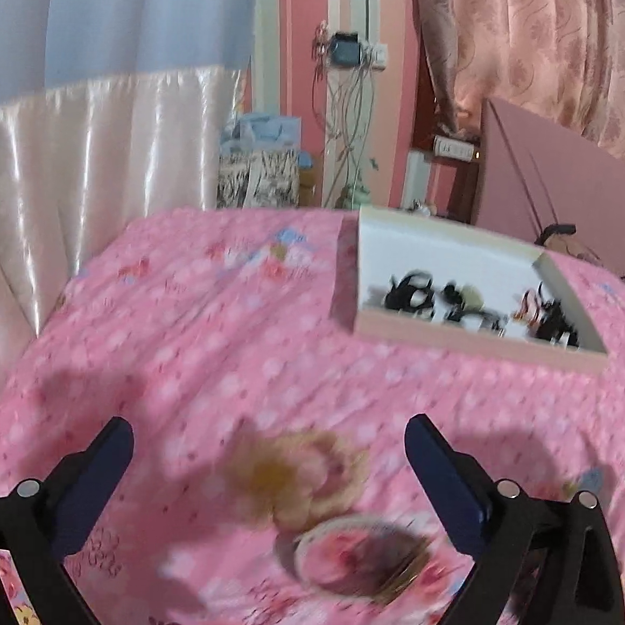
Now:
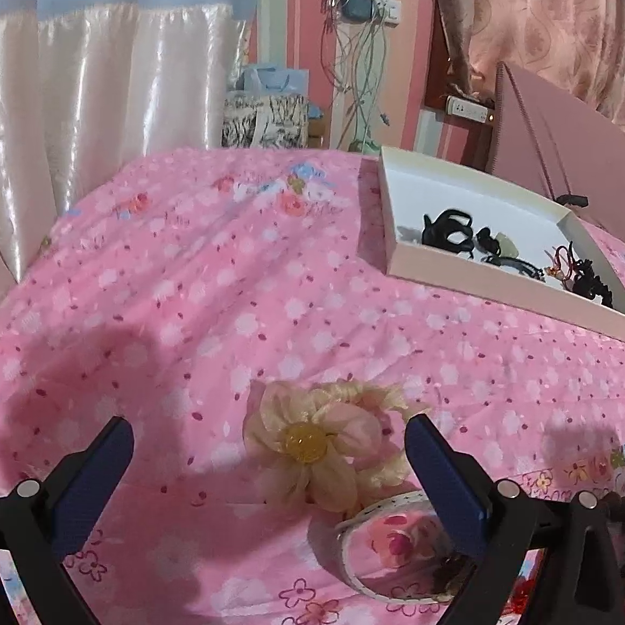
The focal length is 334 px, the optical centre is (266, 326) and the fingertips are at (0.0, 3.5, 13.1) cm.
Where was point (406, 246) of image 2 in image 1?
[366, 315]
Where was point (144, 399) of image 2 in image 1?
[151, 442]
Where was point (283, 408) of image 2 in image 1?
[257, 451]
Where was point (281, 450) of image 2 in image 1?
[252, 482]
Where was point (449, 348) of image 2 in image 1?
[403, 398]
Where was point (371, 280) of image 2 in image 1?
[339, 341]
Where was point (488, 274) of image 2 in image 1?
[444, 333]
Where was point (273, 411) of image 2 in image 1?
[249, 452]
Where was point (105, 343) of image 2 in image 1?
[118, 397]
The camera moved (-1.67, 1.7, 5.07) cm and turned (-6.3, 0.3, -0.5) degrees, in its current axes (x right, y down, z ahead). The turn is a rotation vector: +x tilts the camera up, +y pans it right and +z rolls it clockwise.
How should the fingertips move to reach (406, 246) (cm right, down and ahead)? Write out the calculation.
Same point in image 1: (366, 315)
Lens distortion: too large to triangulate
Depth ~ 22.3 cm
Right of the camera ~ 10.2 cm
Down from the camera ~ -5.8 cm
From the fingertips = (right, down, depth) - fingertips = (10.2, -5.8, 22.3) - (0.0, 3.5, 13.1) = (10.2, -9.3, 9.2) cm
Is that point where the fingertips would close? no
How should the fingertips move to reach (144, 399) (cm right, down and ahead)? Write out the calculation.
Same point in image 1: (151, 442)
Lens distortion: too large to triangulate
Depth ~ 16.3 cm
Right of the camera ~ -6.4 cm
Down from the camera ~ 3.8 cm
From the fingertips = (right, down, depth) - fingertips = (-6.4, 3.8, 16.3) - (0.0, 3.5, 13.1) = (-6.4, 0.3, 3.2) cm
Is that point where the fingertips would close? no
